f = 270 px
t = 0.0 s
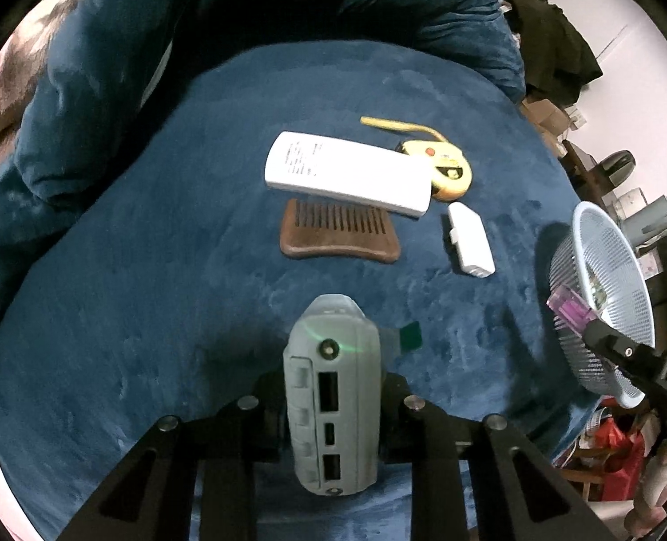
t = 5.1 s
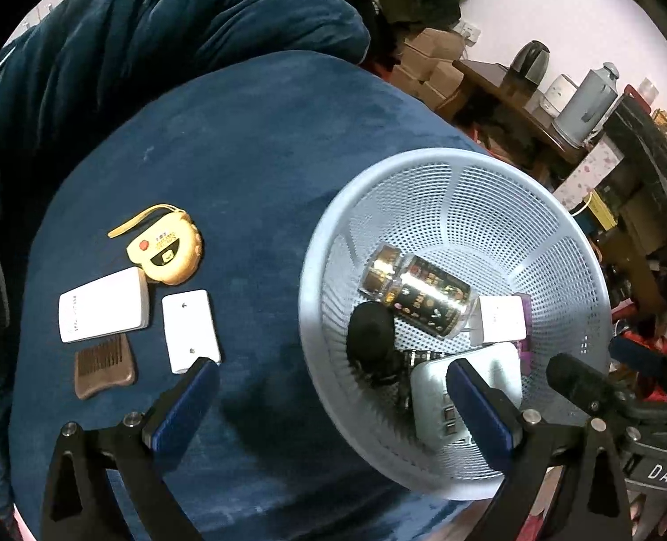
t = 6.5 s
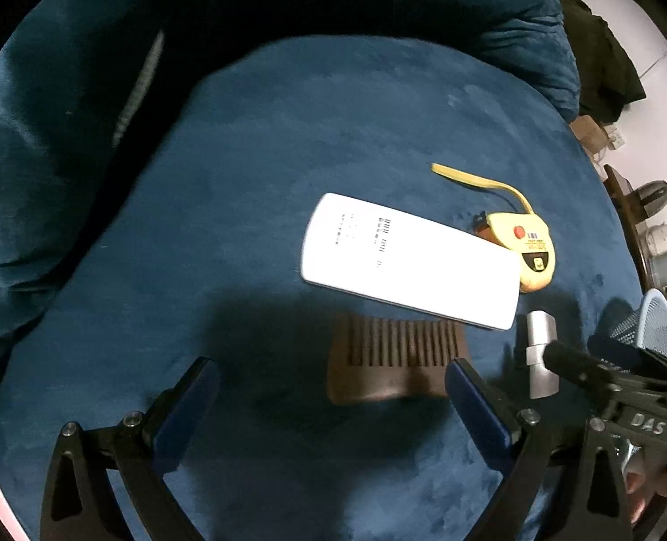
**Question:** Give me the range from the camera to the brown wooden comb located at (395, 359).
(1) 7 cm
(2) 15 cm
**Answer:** (2) 15 cm

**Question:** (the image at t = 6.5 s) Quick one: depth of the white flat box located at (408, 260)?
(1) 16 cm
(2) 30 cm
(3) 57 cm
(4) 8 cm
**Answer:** (1) 16 cm

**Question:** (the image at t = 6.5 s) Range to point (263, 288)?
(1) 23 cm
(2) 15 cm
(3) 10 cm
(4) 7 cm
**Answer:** (2) 15 cm

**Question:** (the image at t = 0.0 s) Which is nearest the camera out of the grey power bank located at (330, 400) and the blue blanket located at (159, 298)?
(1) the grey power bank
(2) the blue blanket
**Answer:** (1) the grey power bank

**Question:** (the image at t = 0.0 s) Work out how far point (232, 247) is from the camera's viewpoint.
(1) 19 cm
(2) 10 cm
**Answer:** (1) 19 cm

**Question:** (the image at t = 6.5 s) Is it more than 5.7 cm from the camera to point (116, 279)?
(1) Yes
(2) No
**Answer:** (1) Yes

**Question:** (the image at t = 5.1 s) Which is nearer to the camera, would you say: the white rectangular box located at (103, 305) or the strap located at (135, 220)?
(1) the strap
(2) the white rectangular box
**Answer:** (2) the white rectangular box

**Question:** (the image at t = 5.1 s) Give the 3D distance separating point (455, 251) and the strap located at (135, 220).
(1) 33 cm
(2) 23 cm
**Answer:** (1) 33 cm

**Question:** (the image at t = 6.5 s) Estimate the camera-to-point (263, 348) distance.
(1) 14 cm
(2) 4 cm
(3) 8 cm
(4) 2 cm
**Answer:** (1) 14 cm

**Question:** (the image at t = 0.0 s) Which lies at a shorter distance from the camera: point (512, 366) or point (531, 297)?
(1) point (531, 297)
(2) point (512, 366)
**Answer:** (2) point (512, 366)

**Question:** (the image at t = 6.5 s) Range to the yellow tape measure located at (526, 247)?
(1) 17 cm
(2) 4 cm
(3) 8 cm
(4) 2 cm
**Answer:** (1) 17 cm

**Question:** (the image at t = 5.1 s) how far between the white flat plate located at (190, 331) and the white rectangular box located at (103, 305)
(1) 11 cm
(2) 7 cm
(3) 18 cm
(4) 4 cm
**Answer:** (1) 11 cm

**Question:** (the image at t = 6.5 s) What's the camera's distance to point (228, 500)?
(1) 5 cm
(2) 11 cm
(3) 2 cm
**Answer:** (2) 11 cm

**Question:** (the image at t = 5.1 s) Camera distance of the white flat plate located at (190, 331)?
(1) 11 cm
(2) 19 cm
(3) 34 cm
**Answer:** (2) 19 cm

